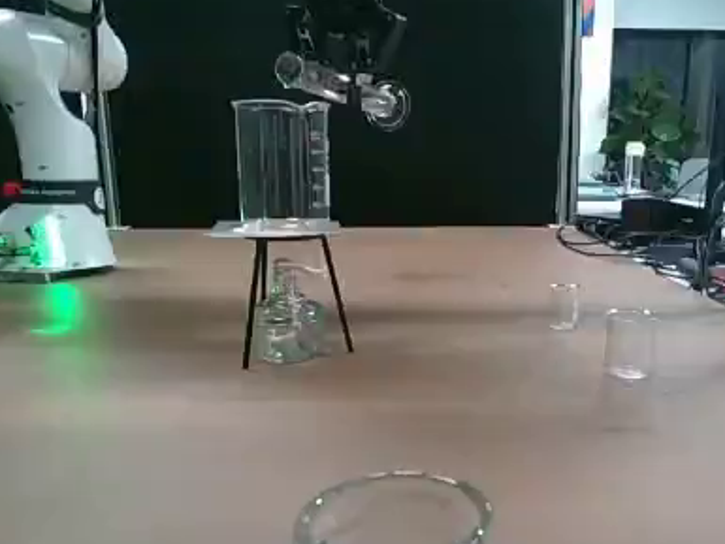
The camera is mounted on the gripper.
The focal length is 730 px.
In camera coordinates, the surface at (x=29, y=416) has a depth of 60 cm.
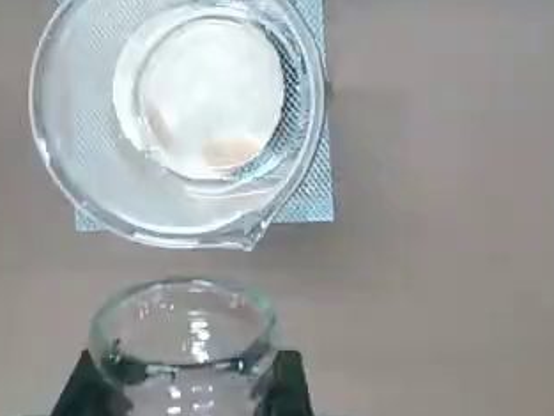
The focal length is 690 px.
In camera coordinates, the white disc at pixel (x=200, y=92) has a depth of 32 cm.
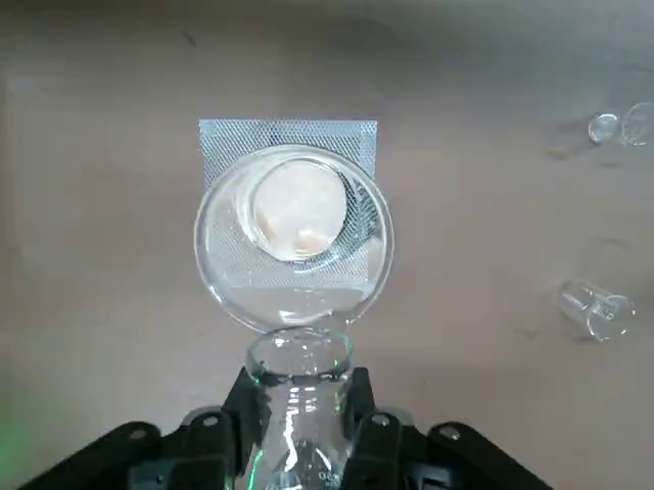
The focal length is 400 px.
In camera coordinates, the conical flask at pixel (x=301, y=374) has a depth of 14 cm.
